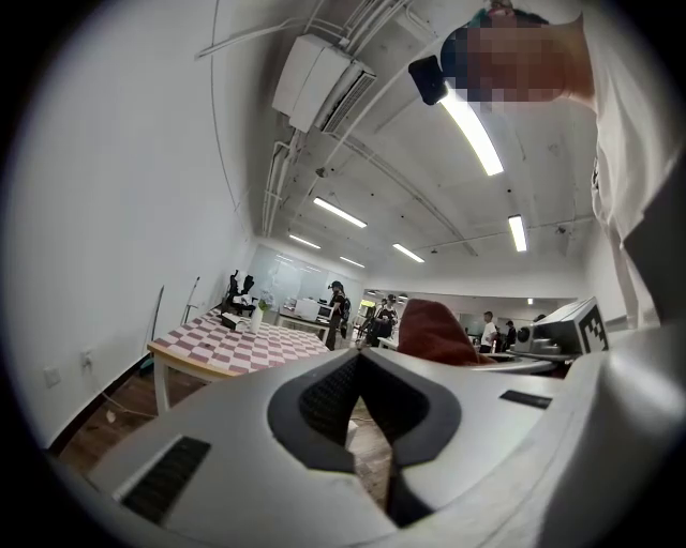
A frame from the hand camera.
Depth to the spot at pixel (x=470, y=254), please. about 158.0 inches
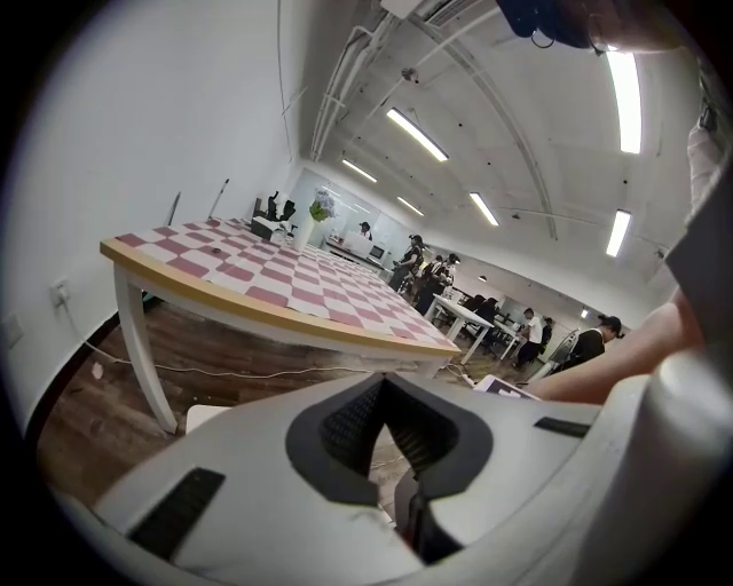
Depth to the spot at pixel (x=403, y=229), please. about 196.4 inches
